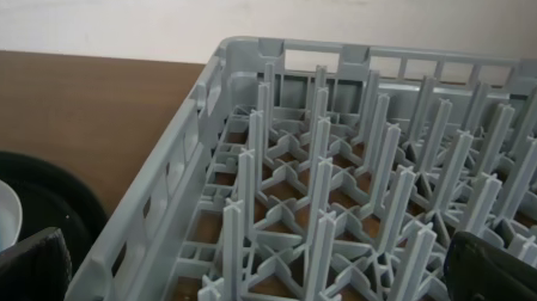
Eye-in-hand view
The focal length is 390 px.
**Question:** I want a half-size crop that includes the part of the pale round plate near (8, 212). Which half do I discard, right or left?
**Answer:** right

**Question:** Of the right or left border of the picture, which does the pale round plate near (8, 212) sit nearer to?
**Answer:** left

